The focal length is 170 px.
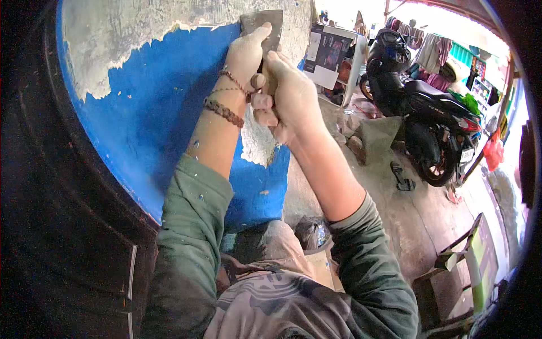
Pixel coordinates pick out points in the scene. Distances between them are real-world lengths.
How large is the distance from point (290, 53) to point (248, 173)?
346 mm

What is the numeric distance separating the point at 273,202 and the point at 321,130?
522 millimetres

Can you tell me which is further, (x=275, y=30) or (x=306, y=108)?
(x=275, y=30)

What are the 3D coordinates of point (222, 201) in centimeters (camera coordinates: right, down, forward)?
(-6.0, 4.9, 22.2)

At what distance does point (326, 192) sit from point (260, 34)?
236mm

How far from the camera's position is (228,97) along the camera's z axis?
0.649 feet

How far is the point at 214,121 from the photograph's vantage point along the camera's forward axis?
197mm

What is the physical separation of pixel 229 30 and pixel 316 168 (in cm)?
27.0

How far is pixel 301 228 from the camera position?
739 mm

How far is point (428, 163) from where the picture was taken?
1083 mm

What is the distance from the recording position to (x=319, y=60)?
1.607 meters

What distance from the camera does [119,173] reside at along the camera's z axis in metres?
0.450

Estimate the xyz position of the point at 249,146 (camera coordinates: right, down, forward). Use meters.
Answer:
(-0.045, -0.045, 0.438)

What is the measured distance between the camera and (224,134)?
0.207 metres

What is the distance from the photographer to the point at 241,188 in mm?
561

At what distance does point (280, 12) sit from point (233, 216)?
0.715 meters

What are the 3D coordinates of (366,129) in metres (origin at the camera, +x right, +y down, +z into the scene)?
(0.822, -0.287, 1.257)

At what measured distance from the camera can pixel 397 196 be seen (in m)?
1.016

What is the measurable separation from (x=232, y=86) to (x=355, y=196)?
0.221 metres
